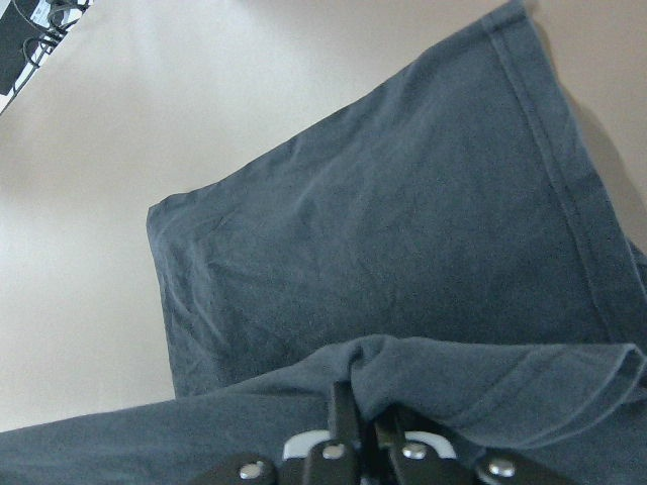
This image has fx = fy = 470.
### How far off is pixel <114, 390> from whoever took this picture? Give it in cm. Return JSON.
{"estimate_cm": 47}

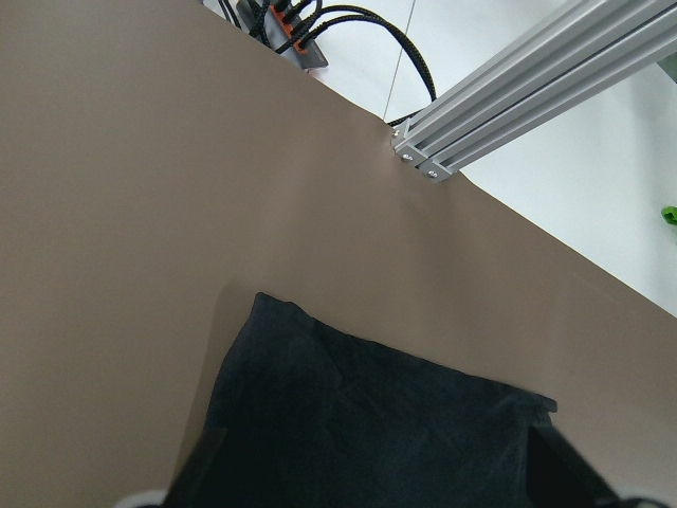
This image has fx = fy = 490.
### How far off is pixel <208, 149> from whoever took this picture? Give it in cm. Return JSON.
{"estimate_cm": 38}

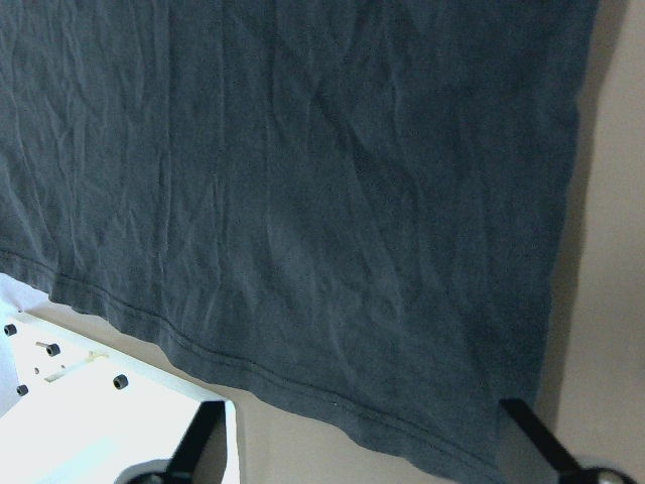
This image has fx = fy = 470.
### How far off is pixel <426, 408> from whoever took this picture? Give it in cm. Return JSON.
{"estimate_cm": 21}

